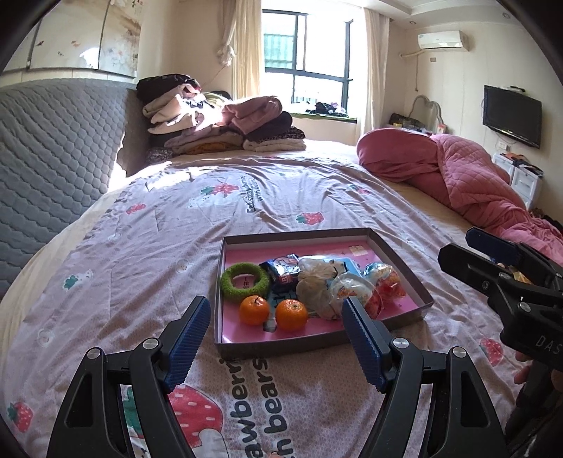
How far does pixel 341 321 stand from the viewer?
0.27 meters

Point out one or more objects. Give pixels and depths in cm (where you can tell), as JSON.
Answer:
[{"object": "rolled pink quilt", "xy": [457, 176], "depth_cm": 57.5}, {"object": "crumpled clear bag", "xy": [313, 282]}, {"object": "shallow cardboard tray", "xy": [299, 235], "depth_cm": 41.8}, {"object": "blue snack packet", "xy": [281, 269], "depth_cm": 32.1}, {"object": "green fuzzy ring", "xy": [244, 282]}, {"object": "grey quilted headboard", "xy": [52, 148]}]

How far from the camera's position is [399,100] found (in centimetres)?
241.5

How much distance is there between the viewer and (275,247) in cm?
41.6

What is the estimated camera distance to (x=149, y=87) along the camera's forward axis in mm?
937

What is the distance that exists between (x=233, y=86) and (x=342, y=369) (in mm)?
2853

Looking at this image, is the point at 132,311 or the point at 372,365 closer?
the point at 372,365

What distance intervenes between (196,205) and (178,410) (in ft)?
1.59

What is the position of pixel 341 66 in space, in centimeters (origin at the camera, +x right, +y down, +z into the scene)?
(106.1, -293.6, 264.1)

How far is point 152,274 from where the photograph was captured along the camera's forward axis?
32.5 cm

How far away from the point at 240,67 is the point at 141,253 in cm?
260.4

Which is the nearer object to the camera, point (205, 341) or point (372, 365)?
point (372, 365)

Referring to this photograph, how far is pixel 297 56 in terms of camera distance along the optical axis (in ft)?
8.31

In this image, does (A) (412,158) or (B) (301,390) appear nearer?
(B) (301,390)

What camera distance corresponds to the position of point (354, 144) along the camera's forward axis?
2.85m

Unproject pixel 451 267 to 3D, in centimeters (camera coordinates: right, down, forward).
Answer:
(10.6, 1.6, 10.1)

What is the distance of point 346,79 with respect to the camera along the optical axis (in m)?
2.76

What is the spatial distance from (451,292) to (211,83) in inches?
114.74
